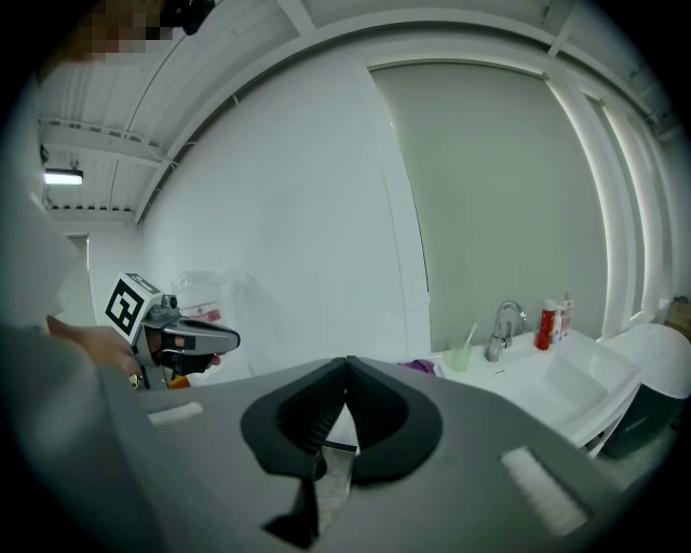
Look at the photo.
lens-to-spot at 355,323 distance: 67.0 centimeters
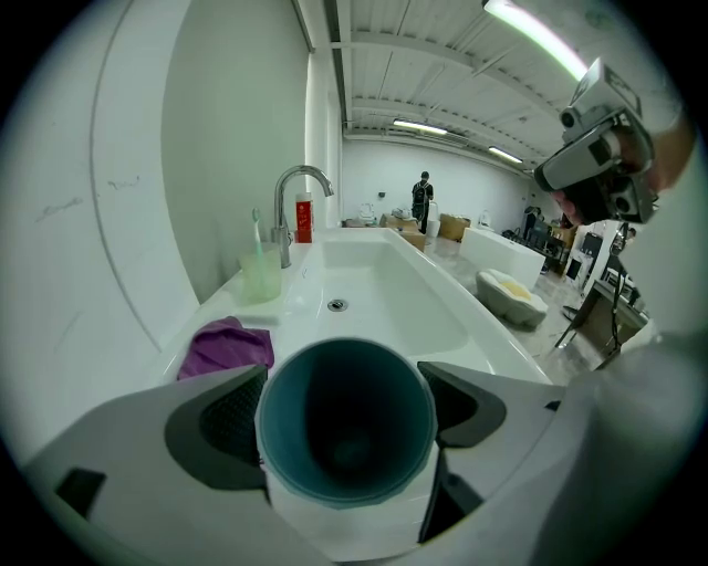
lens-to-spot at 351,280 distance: 67.1 centimeters
